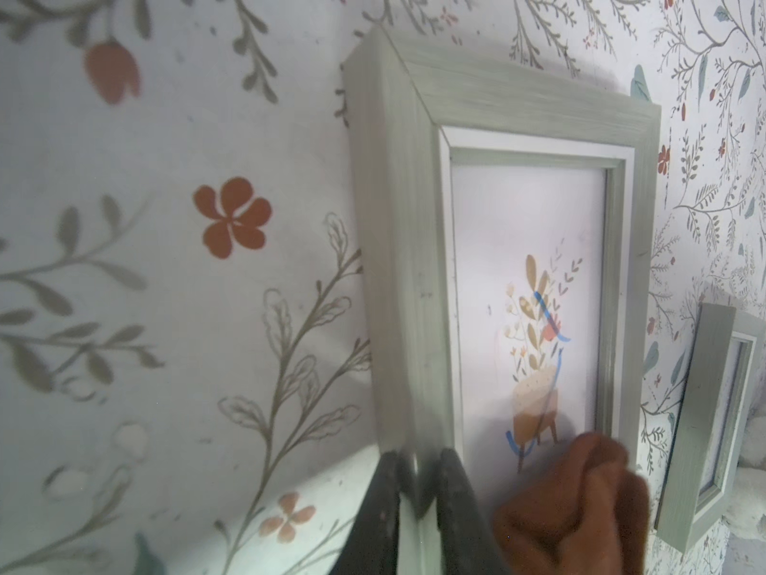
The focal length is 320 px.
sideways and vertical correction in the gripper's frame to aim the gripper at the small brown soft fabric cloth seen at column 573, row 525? right by 2.2 in, down by 1.7 in
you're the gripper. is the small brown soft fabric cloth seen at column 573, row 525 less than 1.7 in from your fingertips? nope
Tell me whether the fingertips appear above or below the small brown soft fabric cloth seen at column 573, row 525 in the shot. above
